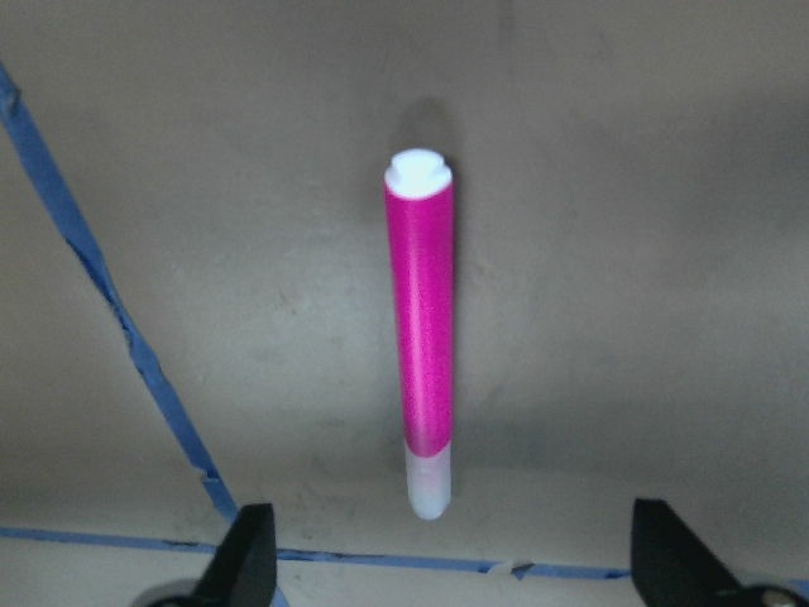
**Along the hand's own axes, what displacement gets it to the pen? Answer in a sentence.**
I'd say 0.7 cm to the left, 4.4 cm up and 0.4 cm forward.

